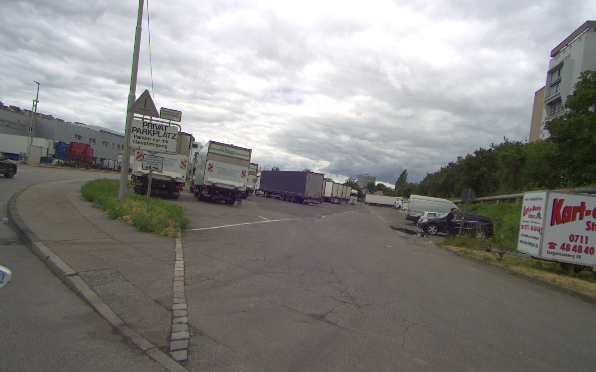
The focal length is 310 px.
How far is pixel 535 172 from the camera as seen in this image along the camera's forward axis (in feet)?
163

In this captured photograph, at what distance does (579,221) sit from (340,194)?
5193 cm

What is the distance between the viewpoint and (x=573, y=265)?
8860mm

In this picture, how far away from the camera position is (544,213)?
888 cm

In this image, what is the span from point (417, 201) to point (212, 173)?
61.4 ft

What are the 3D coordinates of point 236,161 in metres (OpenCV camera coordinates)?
(-3.82, -1.91, 18.62)

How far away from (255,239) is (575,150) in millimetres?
24256

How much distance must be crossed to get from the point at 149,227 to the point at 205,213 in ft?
17.3

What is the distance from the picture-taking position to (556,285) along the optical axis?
7179mm

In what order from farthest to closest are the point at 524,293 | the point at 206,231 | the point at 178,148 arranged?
the point at 178,148
the point at 206,231
the point at 524,293

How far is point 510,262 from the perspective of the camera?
997 centimetres

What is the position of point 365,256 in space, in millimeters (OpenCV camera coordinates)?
(1740, 1586, 8075)

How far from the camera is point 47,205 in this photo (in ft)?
30.7

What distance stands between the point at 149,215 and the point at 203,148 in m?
13.1

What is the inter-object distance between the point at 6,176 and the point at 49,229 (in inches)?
634

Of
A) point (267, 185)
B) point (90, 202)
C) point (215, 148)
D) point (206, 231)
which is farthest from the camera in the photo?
point (267, 185)

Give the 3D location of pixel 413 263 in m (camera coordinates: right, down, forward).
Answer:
(3.01, 1.76, 8.12)

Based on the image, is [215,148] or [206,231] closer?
[206,231]

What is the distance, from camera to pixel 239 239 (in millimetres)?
8009

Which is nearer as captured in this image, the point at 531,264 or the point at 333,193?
the point at 531,264

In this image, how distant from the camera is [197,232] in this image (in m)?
8.03

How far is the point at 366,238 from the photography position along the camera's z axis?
12.3 metres

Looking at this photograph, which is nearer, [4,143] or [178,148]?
[178,148]
